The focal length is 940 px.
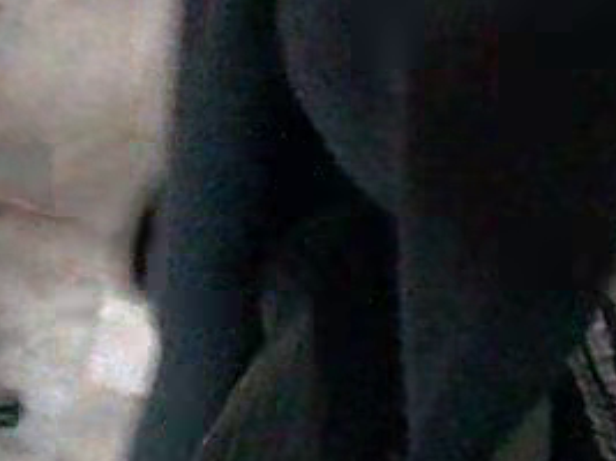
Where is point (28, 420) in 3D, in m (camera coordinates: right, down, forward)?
(-0.235, 0.160, 0.817)

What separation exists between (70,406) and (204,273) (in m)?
0.76

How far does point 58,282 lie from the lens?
868 millimetres

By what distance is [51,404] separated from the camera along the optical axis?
0.82 m

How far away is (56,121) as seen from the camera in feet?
3.08

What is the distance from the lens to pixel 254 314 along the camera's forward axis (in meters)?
0.10

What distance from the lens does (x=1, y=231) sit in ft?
2.94

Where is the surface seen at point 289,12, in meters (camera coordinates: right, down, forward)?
(-0.001, -0.016, 0.070)

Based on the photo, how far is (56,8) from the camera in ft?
3.29

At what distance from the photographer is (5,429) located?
0.82m

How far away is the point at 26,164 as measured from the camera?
3.023 feet

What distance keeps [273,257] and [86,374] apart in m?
0.77

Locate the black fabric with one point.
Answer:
(467,88)
